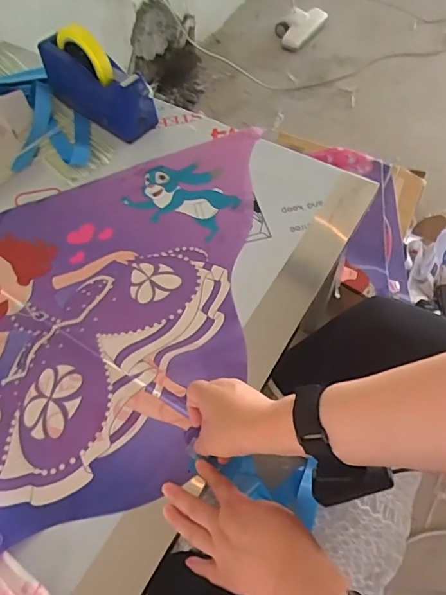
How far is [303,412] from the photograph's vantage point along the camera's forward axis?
0.390 metres

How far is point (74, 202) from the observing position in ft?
2.257

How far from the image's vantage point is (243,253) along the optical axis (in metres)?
0.638

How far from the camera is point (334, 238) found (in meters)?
0.659

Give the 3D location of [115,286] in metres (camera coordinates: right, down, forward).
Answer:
(-0.143, -0.014, 0.620)

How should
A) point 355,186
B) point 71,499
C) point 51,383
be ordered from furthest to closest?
point 355,186, point 51,383, point 71,499

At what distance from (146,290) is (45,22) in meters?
0.865

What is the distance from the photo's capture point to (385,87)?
1.453 meters

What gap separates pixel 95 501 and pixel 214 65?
141.7 cm

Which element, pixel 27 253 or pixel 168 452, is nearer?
pixel 168 452

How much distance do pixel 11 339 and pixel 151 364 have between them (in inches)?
7.24

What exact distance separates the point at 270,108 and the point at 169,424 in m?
1.214

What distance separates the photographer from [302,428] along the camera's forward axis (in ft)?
1.260

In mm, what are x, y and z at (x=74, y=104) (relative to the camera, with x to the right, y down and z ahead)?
(-252, -327, 787)

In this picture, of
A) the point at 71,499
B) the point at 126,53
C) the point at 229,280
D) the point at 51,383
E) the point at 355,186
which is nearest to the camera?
the point at 71,499

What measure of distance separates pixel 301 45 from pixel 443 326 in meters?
1.337

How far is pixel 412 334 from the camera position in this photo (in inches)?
21.52

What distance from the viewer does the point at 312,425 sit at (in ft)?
1.246

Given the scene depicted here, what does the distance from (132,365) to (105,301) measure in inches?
4.08

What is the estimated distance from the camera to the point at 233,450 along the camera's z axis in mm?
431

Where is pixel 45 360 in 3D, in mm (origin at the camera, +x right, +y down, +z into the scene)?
(-217, 76, 567)

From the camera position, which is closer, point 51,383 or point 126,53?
point 51,383

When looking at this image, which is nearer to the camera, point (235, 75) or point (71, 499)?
point (71, 499)
